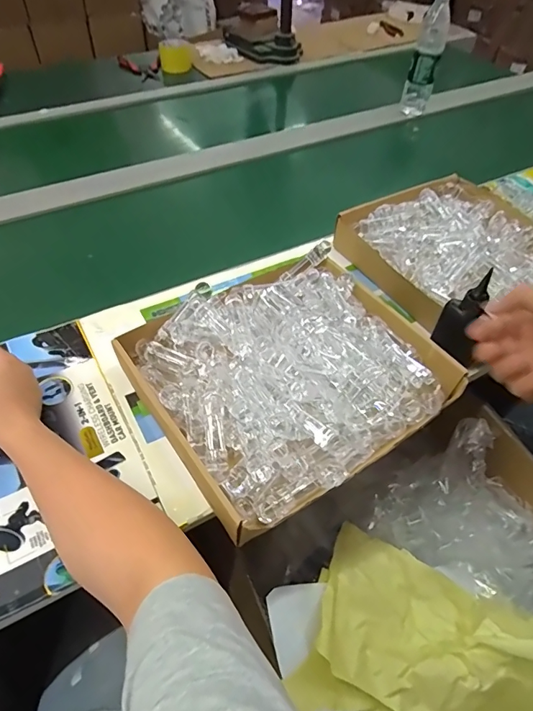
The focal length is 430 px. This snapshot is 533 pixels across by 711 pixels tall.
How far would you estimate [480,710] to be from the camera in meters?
0.406

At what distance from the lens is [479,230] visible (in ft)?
2.206

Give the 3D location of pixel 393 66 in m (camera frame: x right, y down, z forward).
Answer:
(0.384, -0.861, 1.400)

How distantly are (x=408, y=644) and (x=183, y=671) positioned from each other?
33.7cm

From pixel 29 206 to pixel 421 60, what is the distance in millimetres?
876

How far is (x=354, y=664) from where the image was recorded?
419 mm

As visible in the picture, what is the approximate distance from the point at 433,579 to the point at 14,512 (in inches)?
19.55

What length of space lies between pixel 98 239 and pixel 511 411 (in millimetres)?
835

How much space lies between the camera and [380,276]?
0.674m

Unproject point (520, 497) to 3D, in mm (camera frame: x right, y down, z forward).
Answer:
(371, 210, 617)

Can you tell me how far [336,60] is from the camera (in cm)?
136.7

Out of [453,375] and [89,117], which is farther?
[89,117]

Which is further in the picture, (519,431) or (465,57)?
(465,57)

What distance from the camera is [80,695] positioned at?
42.1 cm

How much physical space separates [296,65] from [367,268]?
0.934 metres

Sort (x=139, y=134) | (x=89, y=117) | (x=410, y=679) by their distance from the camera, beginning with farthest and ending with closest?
(x=139, y=134), (x=89, y=117), (x=410, y=679)

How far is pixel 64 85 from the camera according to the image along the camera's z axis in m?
1.171

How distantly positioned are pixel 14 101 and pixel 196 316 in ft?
3.181

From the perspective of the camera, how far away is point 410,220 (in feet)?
2.232

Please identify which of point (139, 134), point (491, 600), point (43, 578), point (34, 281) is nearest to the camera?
point (43, 578)

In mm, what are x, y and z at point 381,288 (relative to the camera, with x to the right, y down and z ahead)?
(176, -99, 674)

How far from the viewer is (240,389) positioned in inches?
17.89
